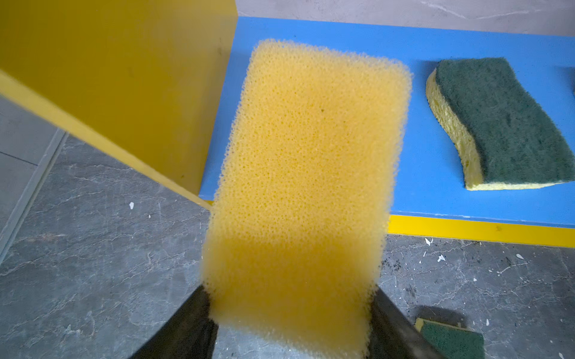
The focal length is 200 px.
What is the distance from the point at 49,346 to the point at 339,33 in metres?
0.486

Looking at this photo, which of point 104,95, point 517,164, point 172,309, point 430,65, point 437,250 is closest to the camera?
point 104,95

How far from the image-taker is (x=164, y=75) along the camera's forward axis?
0.110 metres

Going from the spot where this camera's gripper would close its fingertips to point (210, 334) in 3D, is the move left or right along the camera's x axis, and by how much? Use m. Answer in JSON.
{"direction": "left", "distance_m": 0.031}

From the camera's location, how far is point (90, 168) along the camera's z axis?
1.059 ft

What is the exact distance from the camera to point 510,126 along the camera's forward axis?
0.527 ft

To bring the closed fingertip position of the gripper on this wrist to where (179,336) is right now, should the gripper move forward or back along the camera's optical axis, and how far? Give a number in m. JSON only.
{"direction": "back", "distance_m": 0.034}

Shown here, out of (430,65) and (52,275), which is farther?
(52,275)

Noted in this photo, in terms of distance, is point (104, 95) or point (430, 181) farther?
point (430, 181)

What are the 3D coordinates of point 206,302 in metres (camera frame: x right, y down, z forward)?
(-0.031, 0.047, 0.077)

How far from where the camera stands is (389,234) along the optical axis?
0.289 metres

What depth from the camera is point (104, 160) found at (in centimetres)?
32.7

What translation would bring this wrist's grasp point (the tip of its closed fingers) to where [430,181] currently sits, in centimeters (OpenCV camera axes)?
(12.0, -4.2, 7.3)

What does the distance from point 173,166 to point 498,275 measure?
41.0 centimetres

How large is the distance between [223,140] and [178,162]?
0.053m

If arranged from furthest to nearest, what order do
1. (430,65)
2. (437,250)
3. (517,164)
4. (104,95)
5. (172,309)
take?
(437,250)
(172,309)
(430,65)
(517,164)
(104,95)

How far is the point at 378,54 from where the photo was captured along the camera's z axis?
0.704 feet

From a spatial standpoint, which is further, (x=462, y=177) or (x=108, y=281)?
(x=108, y=281)

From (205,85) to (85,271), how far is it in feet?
0.995

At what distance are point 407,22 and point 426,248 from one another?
375 mm

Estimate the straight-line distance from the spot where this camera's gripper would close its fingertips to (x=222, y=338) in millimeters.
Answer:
222

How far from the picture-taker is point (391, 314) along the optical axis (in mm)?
66

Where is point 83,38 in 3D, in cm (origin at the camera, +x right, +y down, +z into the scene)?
(-6.8, -4.1, 6.7)

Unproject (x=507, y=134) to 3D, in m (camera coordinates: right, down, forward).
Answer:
(0.173, -0.026, 0.158)

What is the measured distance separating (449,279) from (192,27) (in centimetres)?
38.7

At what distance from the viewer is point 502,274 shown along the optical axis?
27.4cm

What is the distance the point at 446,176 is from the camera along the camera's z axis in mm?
169
